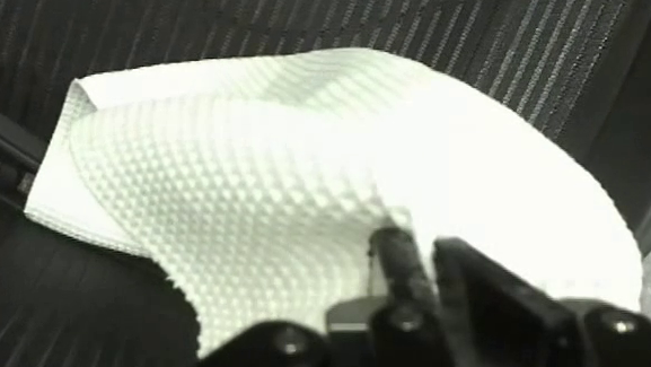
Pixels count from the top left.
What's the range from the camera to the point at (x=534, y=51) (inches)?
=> 20.2 in.
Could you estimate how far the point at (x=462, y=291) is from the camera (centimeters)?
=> 15.6 cm.
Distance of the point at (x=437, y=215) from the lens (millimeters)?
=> 176 mm.
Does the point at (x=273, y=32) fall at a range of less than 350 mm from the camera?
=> No.
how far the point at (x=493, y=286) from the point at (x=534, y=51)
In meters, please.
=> 0.395 m.
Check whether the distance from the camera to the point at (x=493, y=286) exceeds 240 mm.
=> No.
